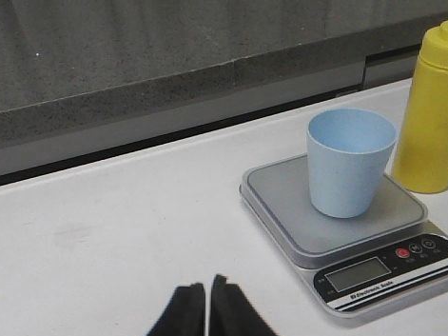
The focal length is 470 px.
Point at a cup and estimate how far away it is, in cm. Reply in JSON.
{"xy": [350, 140], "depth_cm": 44.7}
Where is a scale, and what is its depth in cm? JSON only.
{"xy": [373, 264], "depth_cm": 42.2}
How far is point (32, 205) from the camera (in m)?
0.553
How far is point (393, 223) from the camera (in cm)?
43.9
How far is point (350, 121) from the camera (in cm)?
43.7
